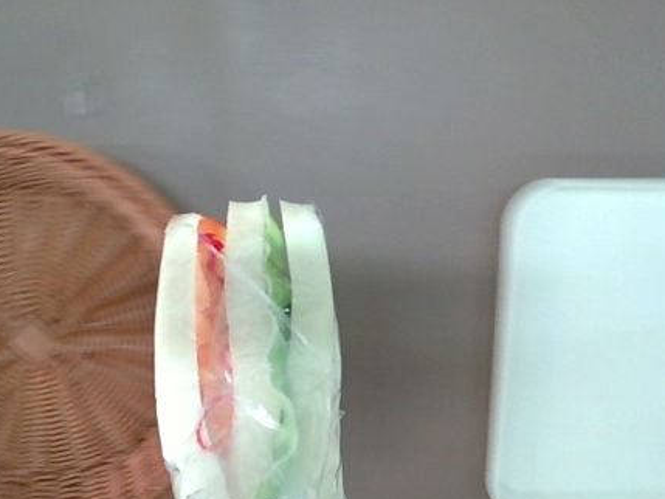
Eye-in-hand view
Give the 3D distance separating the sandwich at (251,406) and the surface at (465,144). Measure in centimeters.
35.1 cm
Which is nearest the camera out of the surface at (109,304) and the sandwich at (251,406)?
The sandwich at (251,406)
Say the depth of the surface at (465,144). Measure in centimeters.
44.5 cm
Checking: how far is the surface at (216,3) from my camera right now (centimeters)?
42.5 cm
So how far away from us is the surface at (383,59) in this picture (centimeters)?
43.5 cm
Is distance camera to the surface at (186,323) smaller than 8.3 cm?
No
